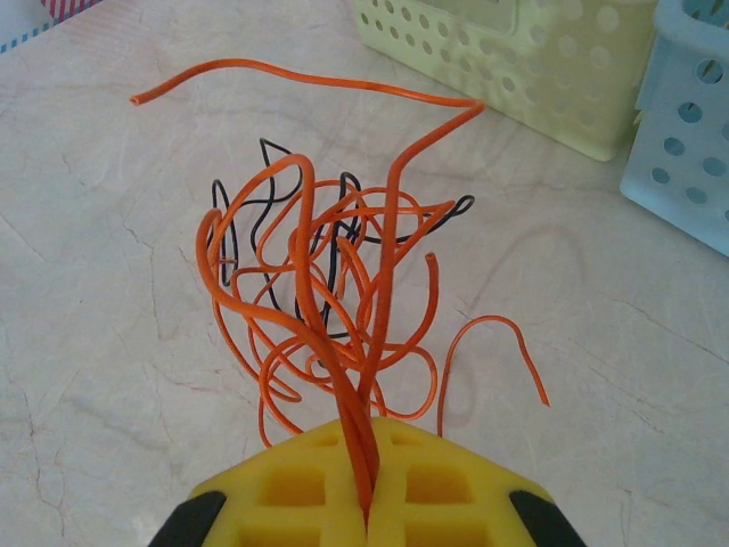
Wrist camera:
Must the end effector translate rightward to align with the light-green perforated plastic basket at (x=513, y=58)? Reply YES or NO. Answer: YES
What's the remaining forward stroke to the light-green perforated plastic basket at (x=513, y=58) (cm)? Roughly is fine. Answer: 16 centimetres
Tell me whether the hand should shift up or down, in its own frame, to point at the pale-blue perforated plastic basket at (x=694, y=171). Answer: up
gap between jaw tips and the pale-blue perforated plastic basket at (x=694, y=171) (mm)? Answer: 153 millimetres
